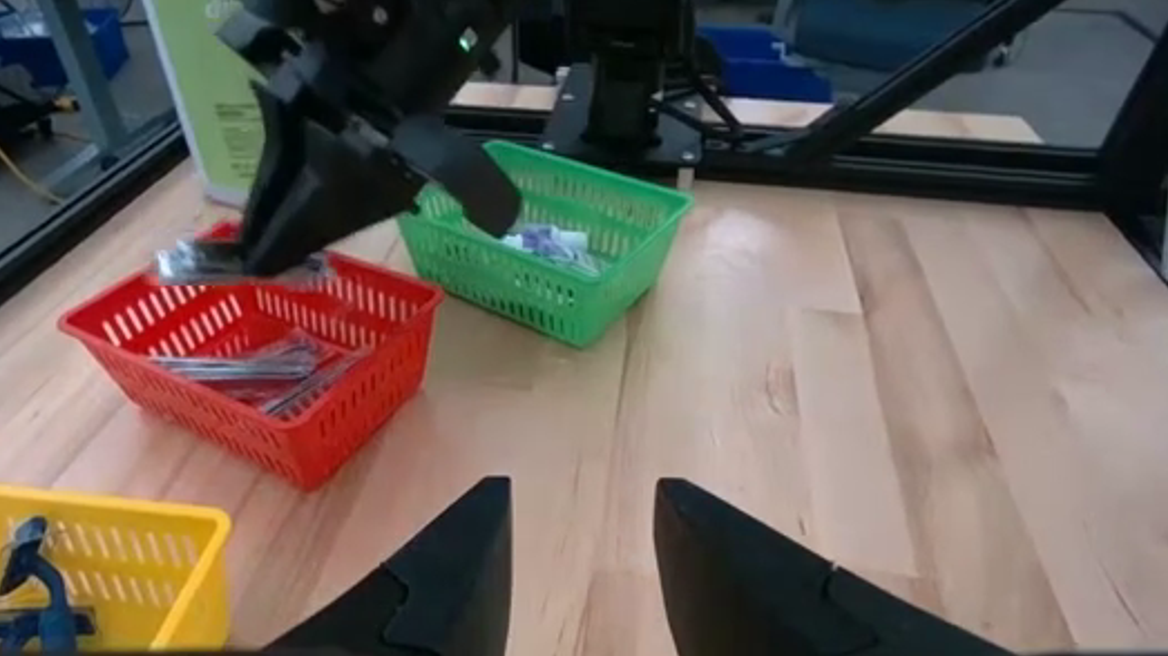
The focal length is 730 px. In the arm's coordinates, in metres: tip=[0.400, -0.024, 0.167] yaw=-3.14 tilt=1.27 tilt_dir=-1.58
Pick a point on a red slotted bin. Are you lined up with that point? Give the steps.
Red slotted bin: pixel (365, 313)
Where the gripper would land, going straight down: below the picture
Offset right in the picture ≈ -0.093 m
Offset up in the picture ≈ 0.256 m
Picture right, in the arm's axes = (cos(yaw), sin(yaw)) = (cos(-3.14), sin(-3.14)) = (-1.000, -0.002)
Picture up, in the arm's axes = (-sin(yaw), cos(yaw)) = (0.002, -1.000)
Move = offset right × picture right + offset up × picture up = -0.093 × (-1.000, -0.002) + 0.256 × (0.002, -1.000) = (0.094, -0.256) m
Goal = tip + move = (0.400, -0.024) + (0.094, -0.256) = (0.494, -0.280) m
Distance to move = √(0.094² + (-0.256)²) = 0.273 m
Lined up (within 0.02 m)? 0.273 ≥ 0.02, so no
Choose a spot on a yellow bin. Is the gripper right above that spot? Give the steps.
Yellow bin: pixel (137, 550)
Where the gripper would land, going straight down: below the picture
Offset right in the picture ≈ -0.150 m
Offset up in the picture ≈ 0.098 m
Picture right, in the arm's axes = (cos(yaw), sin(yaw)) = (cos(-3.14), sin(-3.14)) = (-1.000, -0.002)
Picture up, in the arm's axes = (-sin(yaw), cos(yaw)) = (0.002, -1.000)
Move = offset right × picture right + offset up × picture up = -0.150 × (-1.000, -0.002) + 0.098 × (0.002, -1.000) = (0.150, -0.098) m
Goal = tip + move = (0.400, -0.024) + (0.150, -0.098) = (0.550, -0.122) m
Distance to move = √(0.150² + (-0.098)²) = 0.179 m
Lined up (within 0.02 m)? 0.179 ≥ 0.02, so no
